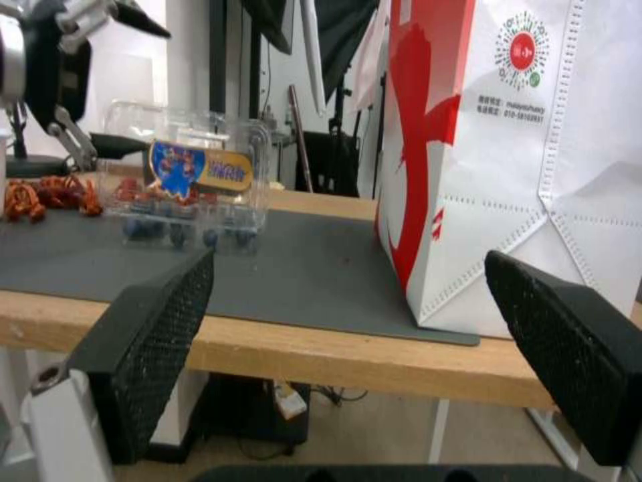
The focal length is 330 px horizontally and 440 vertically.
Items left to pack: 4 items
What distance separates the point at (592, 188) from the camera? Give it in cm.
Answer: Approx. 26.0 centimeters.
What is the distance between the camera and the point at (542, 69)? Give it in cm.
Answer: Approx. 24.9 centimeters.
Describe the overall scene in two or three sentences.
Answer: A wooden table with a dark grey mat holds a clear plastic container with dark blue round items, some reddish-orange objects and a large white and red bag. Two black gripper fingers reach in from the lower left and lower right. Black equipment and stands fill the background.
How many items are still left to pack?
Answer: There are 4 items left to pack.
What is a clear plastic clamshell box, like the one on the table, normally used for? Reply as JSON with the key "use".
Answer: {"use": "holding and protecting food such as fruit"}
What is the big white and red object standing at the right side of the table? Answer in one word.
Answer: Bag
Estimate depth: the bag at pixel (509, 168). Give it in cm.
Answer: Approx. 26.2 centimeters.
